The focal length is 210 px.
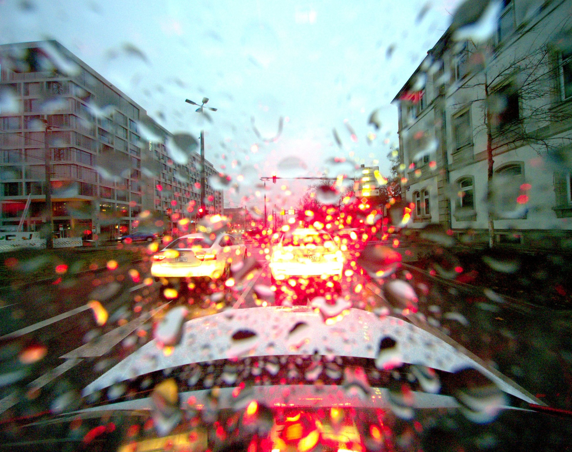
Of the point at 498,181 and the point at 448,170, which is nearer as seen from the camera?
the point at 498,181

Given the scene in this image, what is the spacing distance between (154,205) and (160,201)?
2.71m

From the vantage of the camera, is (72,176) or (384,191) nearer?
(384,191)

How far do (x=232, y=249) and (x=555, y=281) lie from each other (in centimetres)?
776

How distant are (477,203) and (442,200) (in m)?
2.36

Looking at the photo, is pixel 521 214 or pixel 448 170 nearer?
pixel 521 214

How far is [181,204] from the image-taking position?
73690 millimetres

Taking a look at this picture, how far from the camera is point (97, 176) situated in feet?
146

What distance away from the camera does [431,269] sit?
22.6 feet

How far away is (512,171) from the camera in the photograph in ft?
31.4

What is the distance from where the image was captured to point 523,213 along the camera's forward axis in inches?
351

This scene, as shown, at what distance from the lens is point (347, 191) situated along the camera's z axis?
16567 mm

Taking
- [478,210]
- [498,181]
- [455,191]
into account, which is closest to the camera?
[498,181]

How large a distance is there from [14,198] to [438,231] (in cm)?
6672

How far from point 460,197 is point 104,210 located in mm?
29125

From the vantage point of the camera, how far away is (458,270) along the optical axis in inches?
225

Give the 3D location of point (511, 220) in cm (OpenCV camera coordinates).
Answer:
(979, -17, 945)

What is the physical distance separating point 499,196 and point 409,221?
7556 mm

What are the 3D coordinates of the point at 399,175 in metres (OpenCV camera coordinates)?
(7.87, -3.51, 15.35)

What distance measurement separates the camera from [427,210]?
15644mm

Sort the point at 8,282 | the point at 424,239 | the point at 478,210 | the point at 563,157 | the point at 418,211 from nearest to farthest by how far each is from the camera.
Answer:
the point at 8,282, the point at 563,157, the point at 478,210, the point at 424,239, the point at 418,211

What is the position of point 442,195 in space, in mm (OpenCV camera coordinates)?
(9534, -1819, 13392)

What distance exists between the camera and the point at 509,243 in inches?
374
